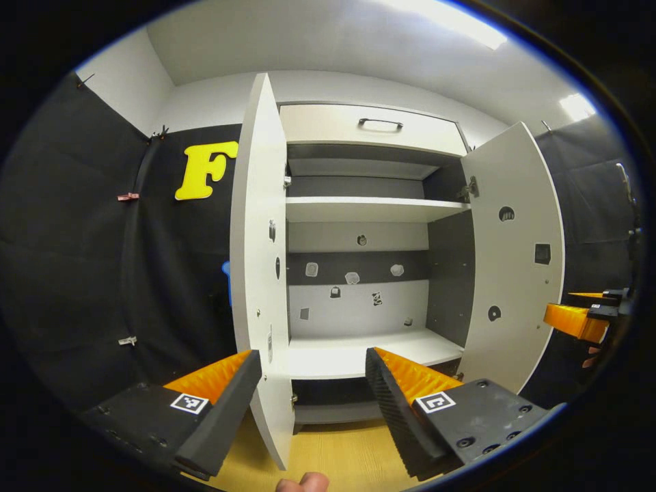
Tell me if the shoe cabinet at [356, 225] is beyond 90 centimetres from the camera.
No
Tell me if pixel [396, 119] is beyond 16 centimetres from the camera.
Yes
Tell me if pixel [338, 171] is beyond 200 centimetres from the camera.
No
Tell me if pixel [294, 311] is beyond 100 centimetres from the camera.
No
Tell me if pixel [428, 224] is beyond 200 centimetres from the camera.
No
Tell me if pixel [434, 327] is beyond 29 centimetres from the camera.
Yes
